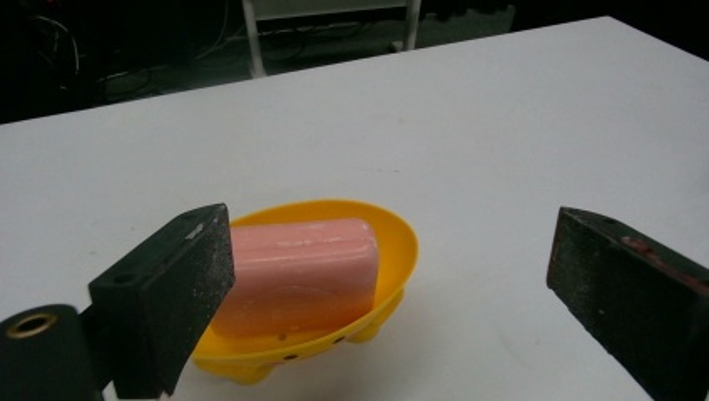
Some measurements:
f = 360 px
What depth does the camera see the yellow dish at 400,243 at?
=> The depth is 18.7 cm.
Need depth of the surface at 249,65 from the camera.
=> Somewhere near 143.5 cm.
I need the actual distance from the yellow dish at 400,243 to the surface at 194,186, not the on-screen one.
=> Roughly 17.0 cm.
From the camera, how far is the surface at 194,186?
=> Somewhere near 27.2 cm.
what is distance of the surface at 442,196 to the camera
=> 27.5 cm, roughly.
the camera and the surface at 137,361 more than 14 cm apart?
=> no
Could you estimate how far the surface at 440,304 is from the camera?
=> 21.6 cm or so.
Does the surface at 298,30 appear deeper in the image than the surface at 626,99?
=> yes
